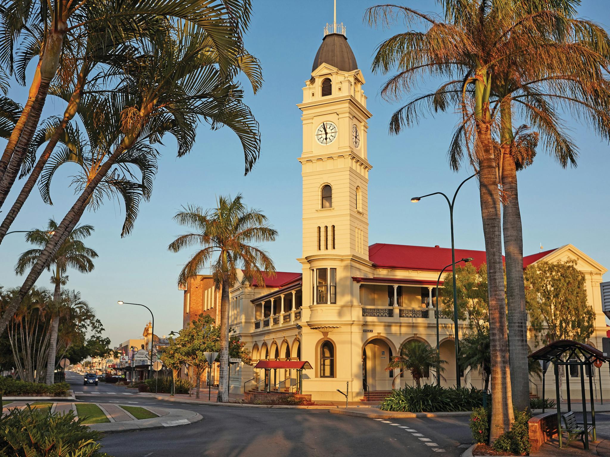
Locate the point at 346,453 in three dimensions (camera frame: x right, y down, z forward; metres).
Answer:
(0.92, 5.06, 13.55)

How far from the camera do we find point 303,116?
42406 millimetres

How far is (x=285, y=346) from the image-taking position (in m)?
47.0

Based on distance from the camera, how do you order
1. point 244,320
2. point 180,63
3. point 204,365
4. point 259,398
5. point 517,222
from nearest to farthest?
point 180,63, point 517,222, point 259,398, point 204,365, point 244,320

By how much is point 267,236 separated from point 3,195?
2785cm

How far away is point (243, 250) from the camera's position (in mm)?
35625

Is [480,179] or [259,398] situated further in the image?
[259,398]

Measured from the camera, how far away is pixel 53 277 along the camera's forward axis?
146 feet

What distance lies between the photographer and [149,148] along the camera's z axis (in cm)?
1242

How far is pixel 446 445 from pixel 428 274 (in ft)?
99.9

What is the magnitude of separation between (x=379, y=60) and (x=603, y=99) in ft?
18.1

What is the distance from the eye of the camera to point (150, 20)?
931 centimetres

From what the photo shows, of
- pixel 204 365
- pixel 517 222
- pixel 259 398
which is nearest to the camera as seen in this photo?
pixel 517 222

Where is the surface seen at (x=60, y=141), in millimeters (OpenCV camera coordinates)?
(-4858, -1734, 12031)

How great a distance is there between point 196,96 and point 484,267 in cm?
2952

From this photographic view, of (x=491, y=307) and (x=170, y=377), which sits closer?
(x=491, y=307)

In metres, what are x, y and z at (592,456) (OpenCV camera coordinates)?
(5.66, 4.50, 11.89)

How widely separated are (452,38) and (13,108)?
943 centimetres

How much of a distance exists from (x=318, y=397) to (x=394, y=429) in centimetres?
2080

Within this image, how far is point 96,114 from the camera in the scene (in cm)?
1122

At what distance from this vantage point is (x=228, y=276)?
35.6 m

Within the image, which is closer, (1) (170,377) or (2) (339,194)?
(2) (339,194)

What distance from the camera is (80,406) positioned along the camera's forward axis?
2409 cm
